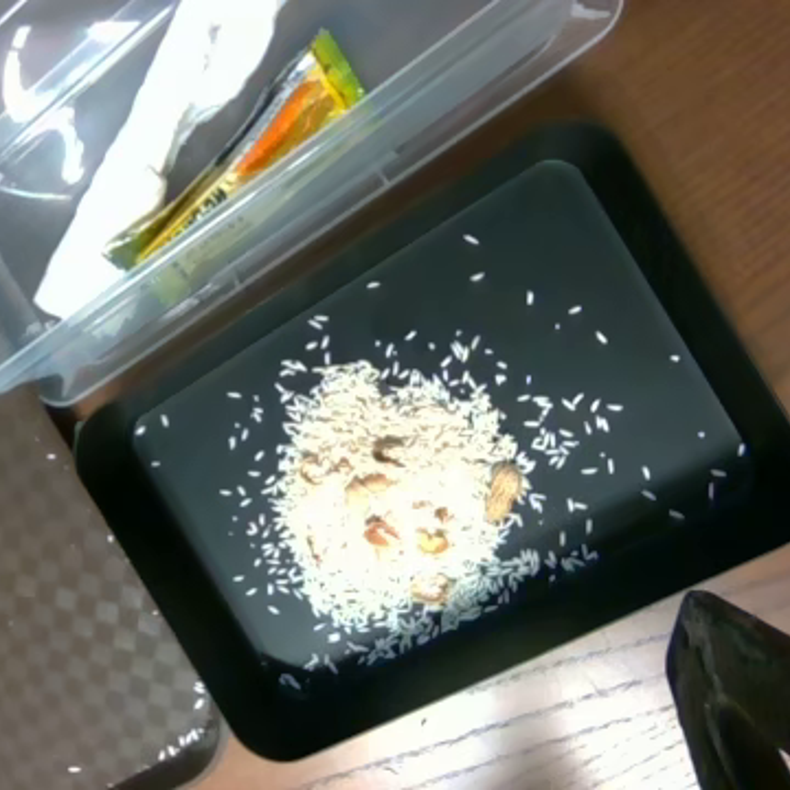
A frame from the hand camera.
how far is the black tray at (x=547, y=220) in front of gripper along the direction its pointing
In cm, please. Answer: 23.8 cm.
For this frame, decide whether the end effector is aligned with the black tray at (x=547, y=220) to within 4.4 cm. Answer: No.
